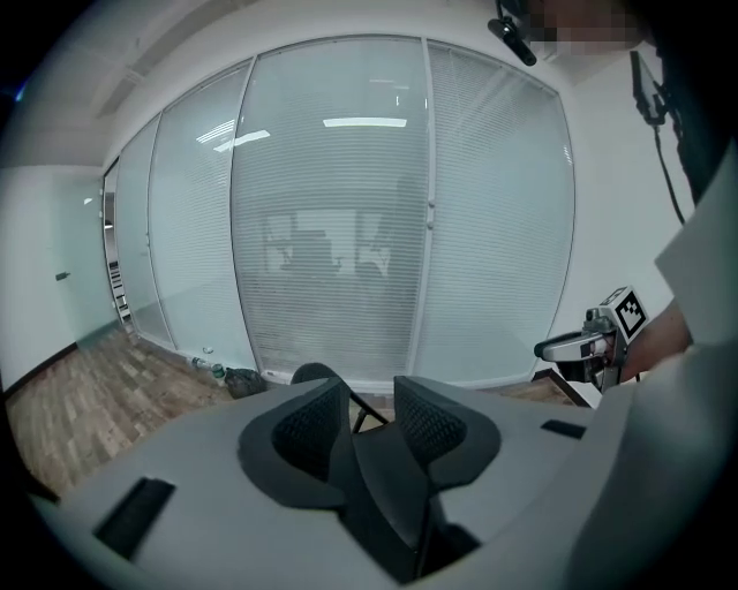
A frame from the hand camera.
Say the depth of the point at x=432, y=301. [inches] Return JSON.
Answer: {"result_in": 37.3}
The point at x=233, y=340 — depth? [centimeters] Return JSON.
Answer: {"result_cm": 107.1}
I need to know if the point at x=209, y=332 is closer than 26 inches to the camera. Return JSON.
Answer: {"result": false}
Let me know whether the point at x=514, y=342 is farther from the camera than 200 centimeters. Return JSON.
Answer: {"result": false}
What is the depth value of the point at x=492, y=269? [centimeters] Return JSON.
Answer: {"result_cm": 87.6}
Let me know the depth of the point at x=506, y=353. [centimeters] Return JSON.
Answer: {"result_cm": 105.5}
